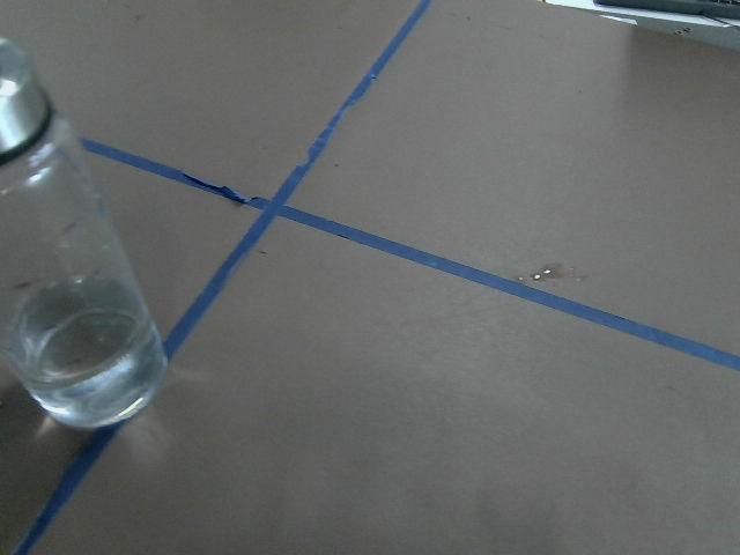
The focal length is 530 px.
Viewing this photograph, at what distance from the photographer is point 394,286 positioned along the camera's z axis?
1.064 ft

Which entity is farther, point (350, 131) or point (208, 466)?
point (350, 131)

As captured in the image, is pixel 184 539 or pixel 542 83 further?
pixel 542 83

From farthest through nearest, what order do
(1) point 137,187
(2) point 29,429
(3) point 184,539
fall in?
1. (1) point 137,187
2. (2) point 29,429
3. (3) point 184,539

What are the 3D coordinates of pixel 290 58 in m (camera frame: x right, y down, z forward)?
(-0.071, -0.192, 0.471)

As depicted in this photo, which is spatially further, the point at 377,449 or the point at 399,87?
the point at 399,87

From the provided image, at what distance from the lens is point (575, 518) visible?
24.9 cm

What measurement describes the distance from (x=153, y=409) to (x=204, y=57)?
1.064 ft

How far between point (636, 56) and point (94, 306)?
535 millimetres

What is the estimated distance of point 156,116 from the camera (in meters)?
0.406

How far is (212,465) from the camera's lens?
25.0 cm

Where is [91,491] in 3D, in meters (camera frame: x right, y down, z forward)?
(-0.125, 0.097, 0.238)

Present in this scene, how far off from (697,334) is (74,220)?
333 millimetres

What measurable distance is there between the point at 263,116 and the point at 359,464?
0.280 meters

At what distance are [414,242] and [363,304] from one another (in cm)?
6.1

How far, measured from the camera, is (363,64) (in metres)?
0.475

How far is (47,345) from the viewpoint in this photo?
20.3 centimetres

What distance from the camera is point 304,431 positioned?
0.864ft

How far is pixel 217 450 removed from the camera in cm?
25.4

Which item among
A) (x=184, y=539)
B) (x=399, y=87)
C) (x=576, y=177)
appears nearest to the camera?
(x=184, y=539)

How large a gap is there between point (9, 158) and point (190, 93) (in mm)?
299

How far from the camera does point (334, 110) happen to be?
0.429 m

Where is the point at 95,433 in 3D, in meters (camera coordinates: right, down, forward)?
(-0.131, 0.075, 0.254)
